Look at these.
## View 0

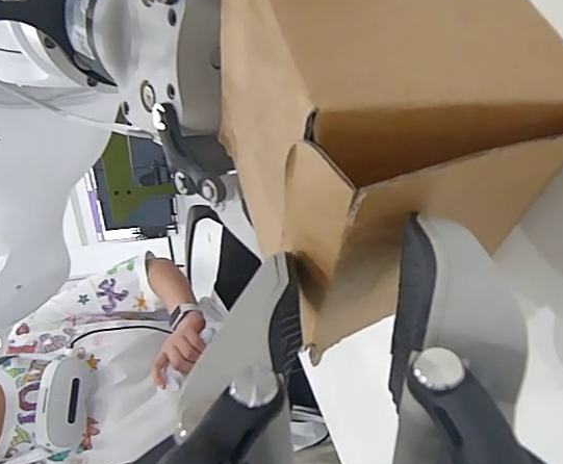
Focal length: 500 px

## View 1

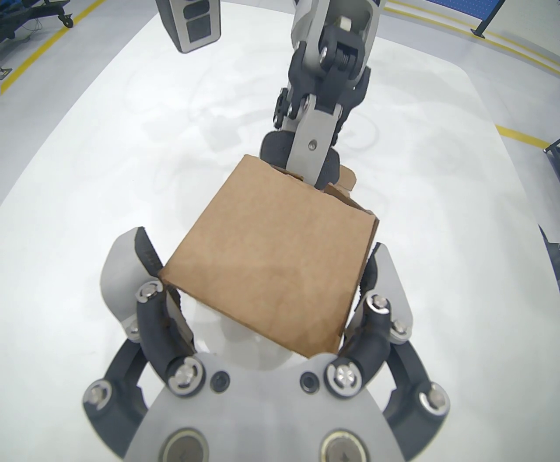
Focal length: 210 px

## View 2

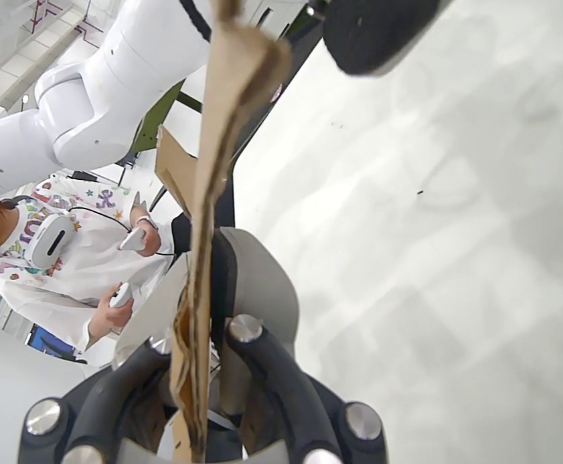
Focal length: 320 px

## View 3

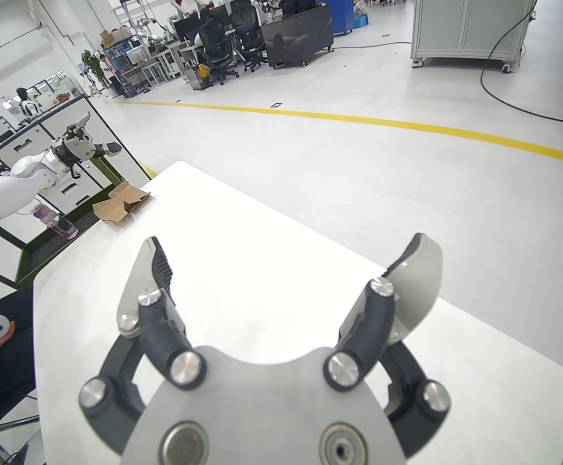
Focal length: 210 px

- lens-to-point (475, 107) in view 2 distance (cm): 27.5
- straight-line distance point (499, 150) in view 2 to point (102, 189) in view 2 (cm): 90.2
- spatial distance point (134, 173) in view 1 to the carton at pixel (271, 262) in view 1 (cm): 18.3
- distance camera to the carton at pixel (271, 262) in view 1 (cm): 9.4
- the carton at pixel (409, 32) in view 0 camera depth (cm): 12.0
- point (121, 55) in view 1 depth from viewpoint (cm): 27.3
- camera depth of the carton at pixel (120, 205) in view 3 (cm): 58.8
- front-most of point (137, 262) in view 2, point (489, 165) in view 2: point (489, 165) in view 2
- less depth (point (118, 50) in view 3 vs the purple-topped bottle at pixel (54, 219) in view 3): purple-topped bottle at pixel (54, 219) in view 3
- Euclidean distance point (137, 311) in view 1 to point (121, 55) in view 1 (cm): 37.9
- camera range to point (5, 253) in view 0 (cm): 44.4
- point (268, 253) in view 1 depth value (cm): 9.6
